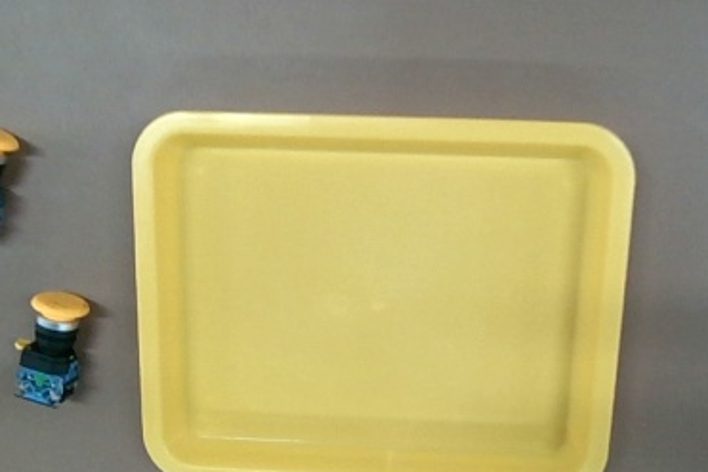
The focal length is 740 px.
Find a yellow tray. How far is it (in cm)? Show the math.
Position in the image: (382, 297)
Edge pixels: (138, 295), (621, 313)
Size in pixels = √((621 − 138)² + (313 − 295)²) = 483 px
Actual size ≈ 33.1 cm
Distance = focal length × actual size ÷ size in pixels = 740 × 33.1 ÷ 483 = 50.7 cm
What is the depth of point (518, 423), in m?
0.55
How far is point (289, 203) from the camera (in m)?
0.52
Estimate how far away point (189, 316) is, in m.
0.54
